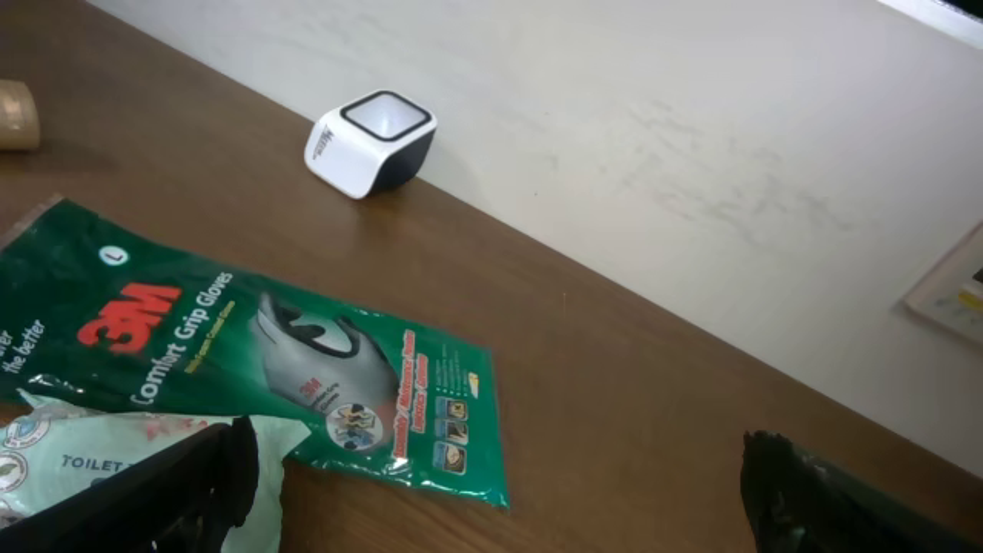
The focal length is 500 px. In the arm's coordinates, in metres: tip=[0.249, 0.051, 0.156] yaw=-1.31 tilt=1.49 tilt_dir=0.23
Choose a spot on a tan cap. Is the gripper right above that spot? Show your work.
Tan cap: pixel (25, 140)
Spot straight below the gripper: below the picture
Gap right in the picture ≈ -0.306 m
Gap up in the picture ≈ 0.289 m
Picture right, in the arm's axes = (cos(yaw), sin(yaw)) = (cos(-1.31), sin(-1.31)) = (0.258, -0.966)
Picture up, in the arm's axes = (-sin(yaw), cos(yaw)) = (0.966, 0.258)
Move = gap right × picture right + gap up × picture up = -0.306 × (0.258, -0.966) + 0.289 × (0.966, 0.258) = (0.200, 0.370) m
New position = tip + move = (0.249, 0.051) + (0.200, 0.370) = (0.449, 0.421) m
Distance to move = √(0.200² + 0.370²) = 0.421 m
Lined up (within 0.02 m)? 0.421 ≥ 0.02, so no
